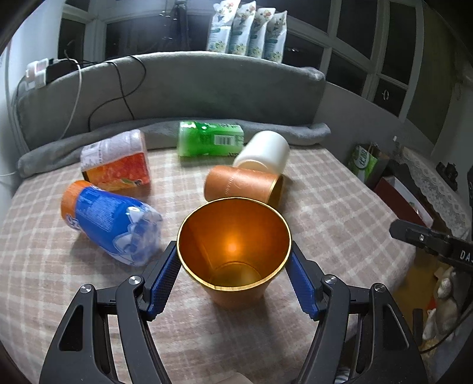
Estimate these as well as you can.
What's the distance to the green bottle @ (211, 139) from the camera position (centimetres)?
30.8
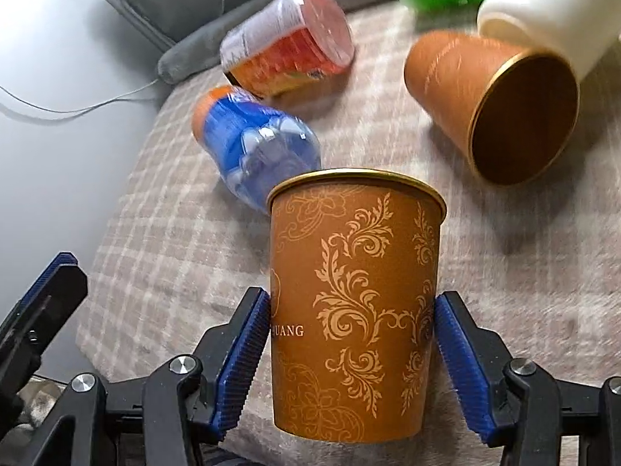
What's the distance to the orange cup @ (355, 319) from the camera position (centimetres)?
9.9
